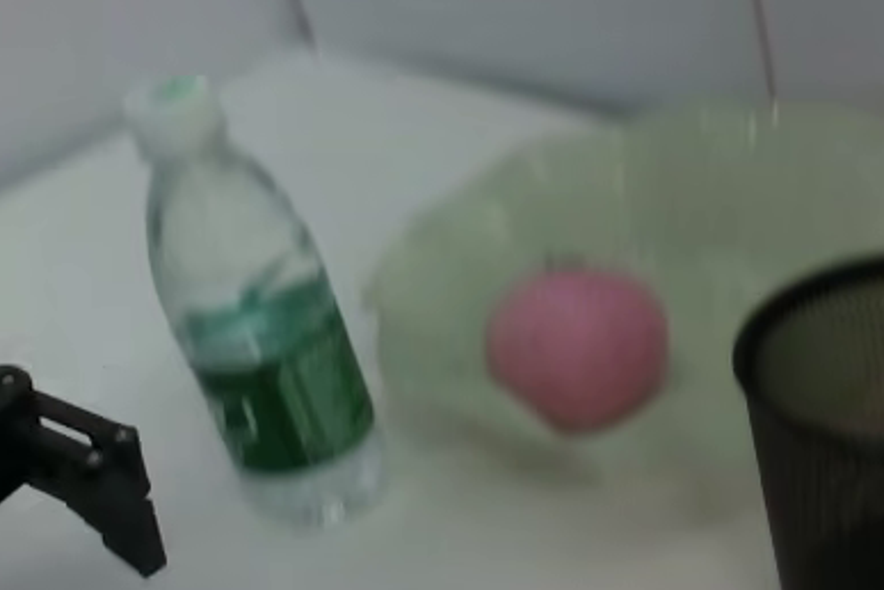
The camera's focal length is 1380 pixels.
Q: To put the pen holder near (878,469) at the bottle near (261,335), which way in the frame must it move? Answer with up or down.
A: up
Q: Horizontally in the photo, is the path from the pen holder near (878,469) to the bottle near (261,335) to the right or to the left?
A: left
Q: Is the width of the bottle near (261,335) shorter than 8 cm?
A: yep
